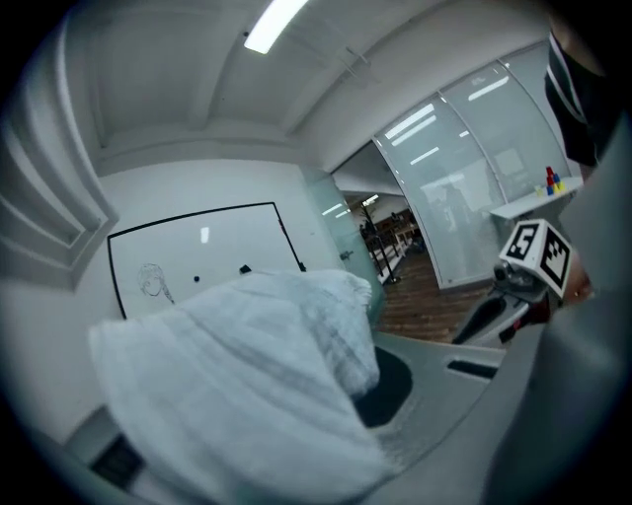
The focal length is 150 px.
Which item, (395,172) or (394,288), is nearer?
(395,172)

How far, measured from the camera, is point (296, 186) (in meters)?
1.95

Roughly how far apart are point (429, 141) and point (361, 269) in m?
1.95

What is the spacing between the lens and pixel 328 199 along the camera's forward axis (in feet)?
7.20

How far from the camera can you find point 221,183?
4.203 ft

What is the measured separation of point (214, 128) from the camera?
4.784ft

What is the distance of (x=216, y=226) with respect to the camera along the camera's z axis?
0.88m

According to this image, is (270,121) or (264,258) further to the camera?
(270,121)

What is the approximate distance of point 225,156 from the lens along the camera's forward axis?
1461 millimetres

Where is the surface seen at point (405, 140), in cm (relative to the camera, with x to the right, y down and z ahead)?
(119.5, -146.2, 155.2)

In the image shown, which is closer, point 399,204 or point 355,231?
point 355,231

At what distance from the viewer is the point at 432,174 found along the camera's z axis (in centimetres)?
147.9

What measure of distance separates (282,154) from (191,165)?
1.42 m

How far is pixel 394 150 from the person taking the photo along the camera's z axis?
169.3 centimetres

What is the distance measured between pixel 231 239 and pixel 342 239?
1471 millimetres

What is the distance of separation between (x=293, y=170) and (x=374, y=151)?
1810 mm

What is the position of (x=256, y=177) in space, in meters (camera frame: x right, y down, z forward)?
(-0.691, -0.851, 1.575)
